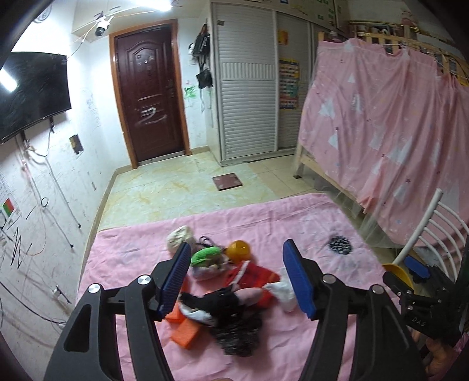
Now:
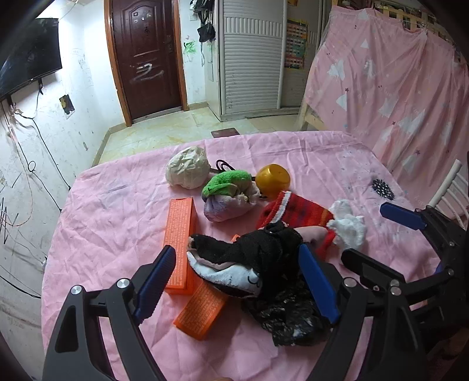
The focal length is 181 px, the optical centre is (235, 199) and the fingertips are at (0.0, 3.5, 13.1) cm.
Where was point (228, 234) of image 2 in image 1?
[206, 288]
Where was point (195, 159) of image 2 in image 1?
[185, 237]
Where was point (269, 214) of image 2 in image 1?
[231, 277]
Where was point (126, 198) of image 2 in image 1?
[139, 259]
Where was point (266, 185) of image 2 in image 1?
[233, 255]
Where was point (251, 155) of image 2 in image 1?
[228, 228]
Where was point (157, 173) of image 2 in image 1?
[160, 241]
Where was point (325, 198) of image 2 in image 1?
[279, 261]
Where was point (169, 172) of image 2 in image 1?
[168, 245]
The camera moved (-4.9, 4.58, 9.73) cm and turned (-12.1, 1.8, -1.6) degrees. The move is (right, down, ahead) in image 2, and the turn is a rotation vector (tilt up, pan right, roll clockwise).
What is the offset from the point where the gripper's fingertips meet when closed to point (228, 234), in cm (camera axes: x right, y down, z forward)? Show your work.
Same point in image 1: (206, 288)
Lens distortion: too large to triangulate
Depth by eye ≈ 17.7 cm
Right of the camera = (x − centre x) × depth ÷ focal length = (228 − 235) × 17.7 ÷ 181 = -0.7 cm
Down from the camera = (y − centre y) × depth ÷ focal length = (234 − 199) × 17.7 ÷ 181 = 3.4 cm
From the fingertips = (right, down, depth) − fingertips = (-0.7, 3.4, 17.7) − (0.0, 3.5, 13.1) = (-0.7, -0.1, 4.6) cm
Between the fingers? no
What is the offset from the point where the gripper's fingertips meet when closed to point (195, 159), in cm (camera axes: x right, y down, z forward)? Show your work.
Same point in image 1: (185, 237)
Lens distortion: too large to triangulate
Depth by eye ≈ 20.3 cm
Right of the camera ≈ -4.7 cm
Down from the camera ≈ -4.7 cm
From the fingertips = (right, down, depth) − fingertips = (-4.7, -4.7, 20.3) − (0.0, 3.5, 13.1) = (-4.7, -8.2, 7.2) cm
Between the fingers? no
